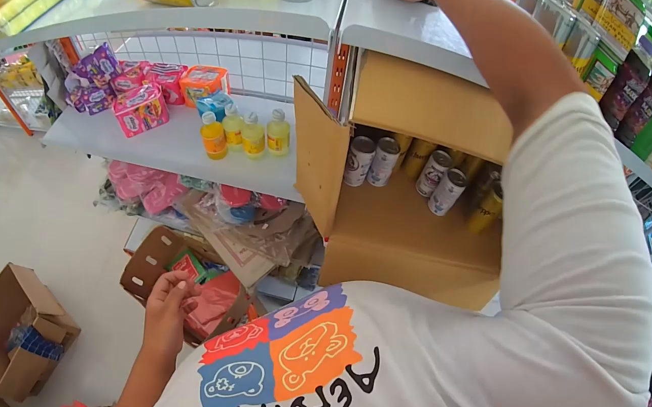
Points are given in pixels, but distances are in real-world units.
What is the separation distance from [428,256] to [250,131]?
1.649ft

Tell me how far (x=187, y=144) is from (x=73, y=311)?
1.367 metres

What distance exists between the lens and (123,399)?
0.991 feet

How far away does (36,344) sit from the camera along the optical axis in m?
0.773

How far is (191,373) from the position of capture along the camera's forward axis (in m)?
0.253

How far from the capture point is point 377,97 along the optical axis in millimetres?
363

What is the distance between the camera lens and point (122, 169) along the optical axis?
89.2 centimetres

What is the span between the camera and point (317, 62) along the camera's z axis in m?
0.697

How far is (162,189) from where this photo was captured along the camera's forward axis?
0.975 metres

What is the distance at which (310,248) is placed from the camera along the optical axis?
0.967m

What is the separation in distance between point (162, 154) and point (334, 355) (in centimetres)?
74.8

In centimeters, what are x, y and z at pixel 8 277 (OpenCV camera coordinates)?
(-151.5, 36.7, 87.4)

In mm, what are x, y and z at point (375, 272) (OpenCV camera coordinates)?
(114, 152, 679)

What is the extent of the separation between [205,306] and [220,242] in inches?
10.38

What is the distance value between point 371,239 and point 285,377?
0.467 metres

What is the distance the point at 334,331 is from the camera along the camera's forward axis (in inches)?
9.79

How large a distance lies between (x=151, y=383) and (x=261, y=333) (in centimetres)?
20.7

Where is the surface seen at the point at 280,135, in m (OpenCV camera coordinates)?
(-0.096, -0.147, 0.659)
